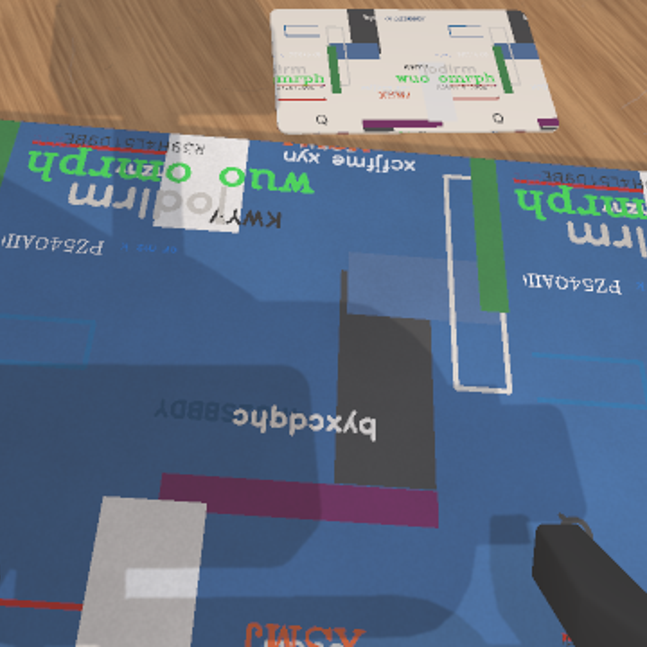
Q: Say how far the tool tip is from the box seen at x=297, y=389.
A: about 0.040 metres
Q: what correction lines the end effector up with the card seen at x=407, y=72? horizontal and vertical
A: 0.043 metres to the right and 0.086 metres up
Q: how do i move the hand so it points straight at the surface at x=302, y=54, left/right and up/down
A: 0.011 metres to the right and 0.092 metres up
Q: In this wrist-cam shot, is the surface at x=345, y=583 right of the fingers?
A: yep
